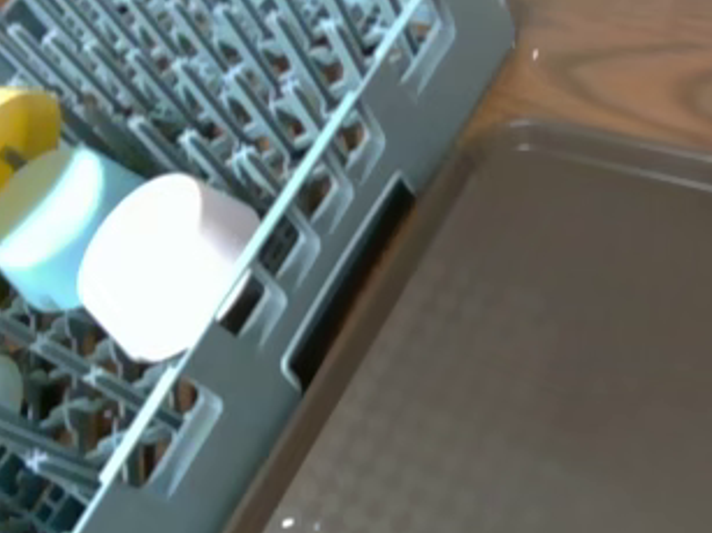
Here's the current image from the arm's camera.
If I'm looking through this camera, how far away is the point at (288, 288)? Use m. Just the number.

0.442

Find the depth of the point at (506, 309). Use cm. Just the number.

44.3

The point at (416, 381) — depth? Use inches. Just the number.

17.4

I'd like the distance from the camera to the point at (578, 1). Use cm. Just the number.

55.6

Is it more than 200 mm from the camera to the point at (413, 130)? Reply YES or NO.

YES

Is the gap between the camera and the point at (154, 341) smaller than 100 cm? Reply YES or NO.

YES

